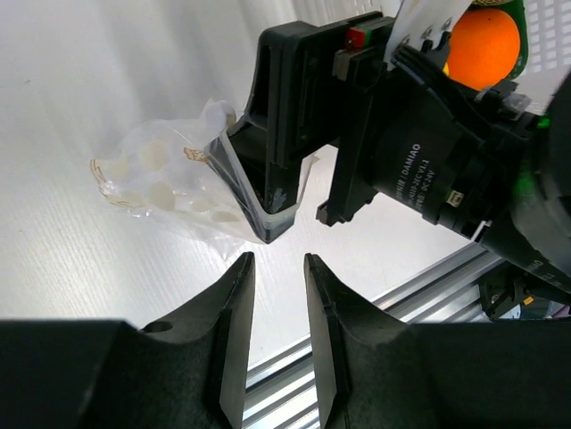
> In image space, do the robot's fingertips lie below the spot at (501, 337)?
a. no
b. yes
a
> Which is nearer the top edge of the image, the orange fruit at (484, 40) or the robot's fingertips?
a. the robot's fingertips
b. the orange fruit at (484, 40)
b
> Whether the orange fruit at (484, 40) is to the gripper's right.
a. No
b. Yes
b
